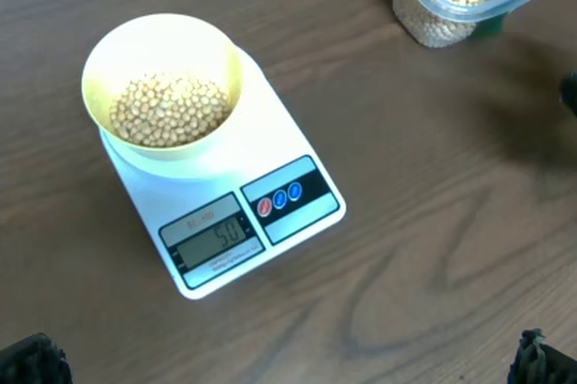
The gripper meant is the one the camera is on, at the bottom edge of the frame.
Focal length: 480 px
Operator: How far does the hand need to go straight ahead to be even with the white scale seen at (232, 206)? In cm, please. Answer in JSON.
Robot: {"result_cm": 26.9}
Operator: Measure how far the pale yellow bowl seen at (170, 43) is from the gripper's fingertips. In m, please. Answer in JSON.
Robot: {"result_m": 0.341}
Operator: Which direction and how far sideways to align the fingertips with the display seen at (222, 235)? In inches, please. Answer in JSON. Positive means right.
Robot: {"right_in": -2.2}
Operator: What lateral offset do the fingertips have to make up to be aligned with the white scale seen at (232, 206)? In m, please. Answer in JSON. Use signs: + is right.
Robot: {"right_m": -0.048}
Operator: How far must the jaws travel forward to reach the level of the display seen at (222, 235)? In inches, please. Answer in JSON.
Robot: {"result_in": 9.9}
